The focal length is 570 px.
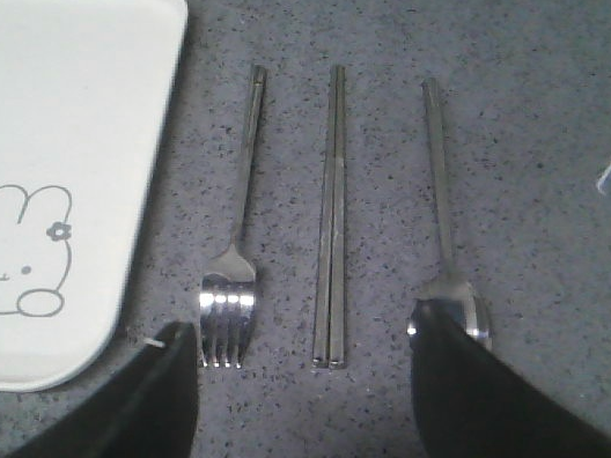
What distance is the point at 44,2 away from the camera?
0.369 metres

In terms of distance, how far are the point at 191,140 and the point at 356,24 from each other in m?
0.141

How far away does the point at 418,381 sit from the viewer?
114 mm

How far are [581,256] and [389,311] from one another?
0.102 m

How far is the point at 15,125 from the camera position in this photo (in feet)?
1.036

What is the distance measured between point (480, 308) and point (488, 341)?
0.053 feet

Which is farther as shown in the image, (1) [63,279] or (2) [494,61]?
(2) [494,61]

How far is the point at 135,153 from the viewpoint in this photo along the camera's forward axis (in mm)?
309

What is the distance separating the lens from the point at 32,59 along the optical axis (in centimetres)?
34.3

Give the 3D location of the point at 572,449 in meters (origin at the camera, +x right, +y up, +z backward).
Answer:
(0.032, -0.026, -0.070)

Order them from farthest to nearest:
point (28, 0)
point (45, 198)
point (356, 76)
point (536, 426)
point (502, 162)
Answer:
point (28, 0)
point (356, 76)
point (502, 162)
point (45, 198)
point (536, 426)

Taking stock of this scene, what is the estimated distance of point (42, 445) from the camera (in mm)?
73

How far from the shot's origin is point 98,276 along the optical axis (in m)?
0.269

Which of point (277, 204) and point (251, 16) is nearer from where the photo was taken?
point (277, 204)

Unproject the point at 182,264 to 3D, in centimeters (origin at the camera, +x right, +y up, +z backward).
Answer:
(-6.0, -1.7, -27.6)

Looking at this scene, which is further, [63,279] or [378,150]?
[378,150]

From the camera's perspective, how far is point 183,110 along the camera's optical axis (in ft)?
1.075

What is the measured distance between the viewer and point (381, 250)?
0.284m

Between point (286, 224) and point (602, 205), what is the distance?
16.5cm

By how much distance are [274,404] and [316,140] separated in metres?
0.146

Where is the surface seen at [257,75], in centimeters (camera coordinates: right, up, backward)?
(-2.9, 9.4, -34.4)

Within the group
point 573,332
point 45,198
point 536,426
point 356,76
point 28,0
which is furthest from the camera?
point 28,0

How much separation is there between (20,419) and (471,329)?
0.196 m
